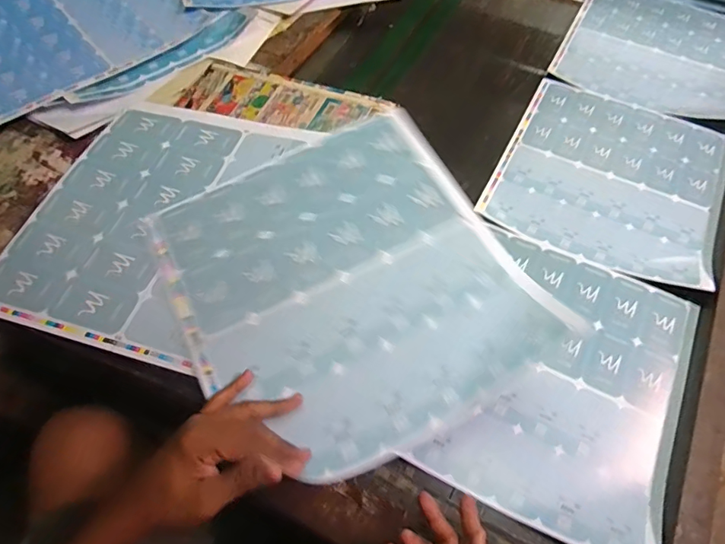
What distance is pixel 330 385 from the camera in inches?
17.85

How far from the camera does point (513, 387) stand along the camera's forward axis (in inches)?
24.09

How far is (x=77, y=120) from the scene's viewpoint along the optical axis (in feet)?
2.49

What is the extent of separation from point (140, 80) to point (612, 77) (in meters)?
0.89

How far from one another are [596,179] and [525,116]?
18.8 cm

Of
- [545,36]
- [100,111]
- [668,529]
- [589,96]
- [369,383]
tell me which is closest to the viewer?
[369,383]

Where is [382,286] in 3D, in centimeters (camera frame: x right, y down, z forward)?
(2.2, 1.7, 52.1)

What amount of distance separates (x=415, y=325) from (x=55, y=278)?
0.42 metres

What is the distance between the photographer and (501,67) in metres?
0.97

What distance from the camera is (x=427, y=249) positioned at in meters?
0.54

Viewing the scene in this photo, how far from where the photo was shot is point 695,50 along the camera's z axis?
989mm

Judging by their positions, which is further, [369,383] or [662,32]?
[662,32]

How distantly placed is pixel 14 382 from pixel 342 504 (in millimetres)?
441

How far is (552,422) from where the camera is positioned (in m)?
0.59

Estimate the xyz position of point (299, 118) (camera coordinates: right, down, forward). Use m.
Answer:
(-0.095, -0.230, 0.711)

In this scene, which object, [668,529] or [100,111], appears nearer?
[668,529]

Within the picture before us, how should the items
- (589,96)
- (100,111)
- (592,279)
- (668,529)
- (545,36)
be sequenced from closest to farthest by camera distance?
(668,529) → (592,279) → (100,111) → (589,96) → (545,36)

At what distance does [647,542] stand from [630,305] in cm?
31.8

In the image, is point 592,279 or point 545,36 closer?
point 592,279

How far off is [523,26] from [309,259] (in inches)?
32.79

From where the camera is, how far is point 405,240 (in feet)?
1.81

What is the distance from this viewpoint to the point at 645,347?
2.107ft

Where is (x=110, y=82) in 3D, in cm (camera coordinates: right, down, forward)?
(-41.8, -31.3, 79.1)
